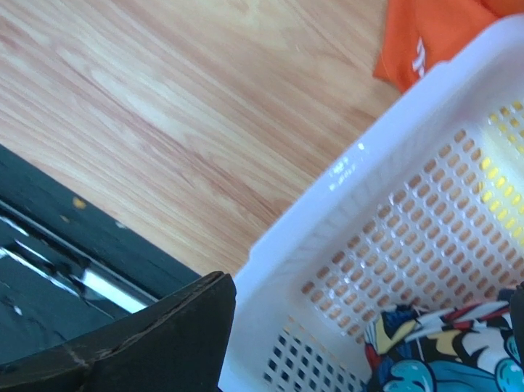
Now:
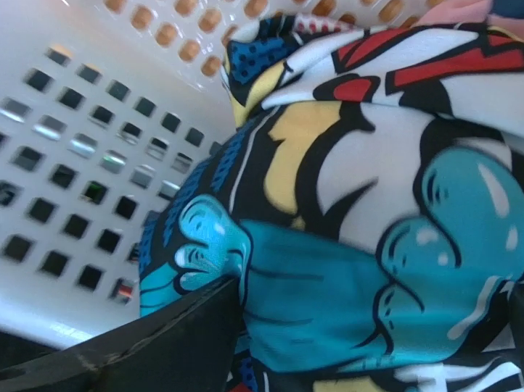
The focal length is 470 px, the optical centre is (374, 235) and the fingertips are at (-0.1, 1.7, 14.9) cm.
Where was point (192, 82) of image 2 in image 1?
[344, 337]
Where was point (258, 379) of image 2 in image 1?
out of view
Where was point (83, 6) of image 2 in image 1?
[300, 298]
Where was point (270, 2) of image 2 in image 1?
[390, 299]
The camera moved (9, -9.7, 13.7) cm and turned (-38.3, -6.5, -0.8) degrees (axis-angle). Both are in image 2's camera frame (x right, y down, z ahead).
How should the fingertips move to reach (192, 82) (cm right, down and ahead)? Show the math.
Same point in image 1: (344, 337)
Lens distortion: small
Corrected for the turn = (344, 337) rotated by (38.3, 6.5, 0.8) degrees = (400, 5)
Parallax in x = 400 − 192 = 208 px
Pixels from centre = 400 − 374 = 26 px
Depth = (focal length × move right − pixels from centre × move ahead) ÷ parallax = (470 × 9 − 26 × 13.7) ÷ 208 = (4230 − 356.2) ÷ 208 = 3873.8 ÷ 208 = 18.6 cm
Right of the camera = (x − centre x) × depth ÷ focal length = (192 − 374) × 18.6 ÷ 470 = -7.2 cm
Down from the camera = (y − centre y) × depth ÷ focal length = (82 − 235) × 18.6 ÷ 470 = -6.1 cm
From the fingertips = (right, down, depth) − fingertips = (-7.2, -6.1, 18.6) − (-0.1, 1.7, 14.9) = (-7.1, -7.8, 3.7) cm
Between the fingers? no
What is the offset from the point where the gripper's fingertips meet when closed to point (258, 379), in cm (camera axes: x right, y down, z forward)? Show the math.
Same point in image 1: out of view, so can't triangulate
Depth by eye ≈ 13.2 cm
Right of the camera = (x − centre x) × depth ÷ focal length = (258 − 374) × 13.2 ÷ 470 = -3.3 cm
Down from the camera = (y − centre y) × depth ÷ focal length = (379 − 235) × 13.2 ÷ 470 = 4.0 cm
From the fingertips = (right, down, depth) − fingertips = (-3.3, 4.0, 13.2) − (-0.1, 1.7, 14.9) = (-3.2, 2.3, -1.7) cm
Between the fingers? maybe
